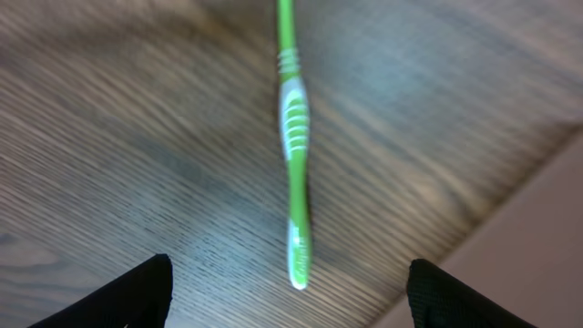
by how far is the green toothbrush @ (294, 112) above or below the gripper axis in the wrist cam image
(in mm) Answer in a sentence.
To bring the jaws onto the green toothbrush vertically in the wrist view, the gripper should travel 33 mm up.

